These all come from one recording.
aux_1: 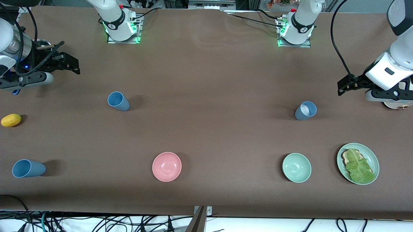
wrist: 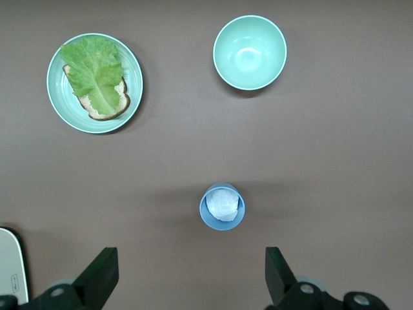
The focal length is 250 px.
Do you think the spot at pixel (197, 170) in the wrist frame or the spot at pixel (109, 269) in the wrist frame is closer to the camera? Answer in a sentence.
Of the spot at pixel (197, 170) in the wrist frame and the spot at pixel (109, 269) in the wrist frame, the camera is closer to the spot at pixel (109, 269) in the wrist frame.
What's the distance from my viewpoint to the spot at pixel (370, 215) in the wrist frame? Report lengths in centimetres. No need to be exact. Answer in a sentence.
The spot at pixel (370, 215) in the wrist frame is at a depth of 53 cm.
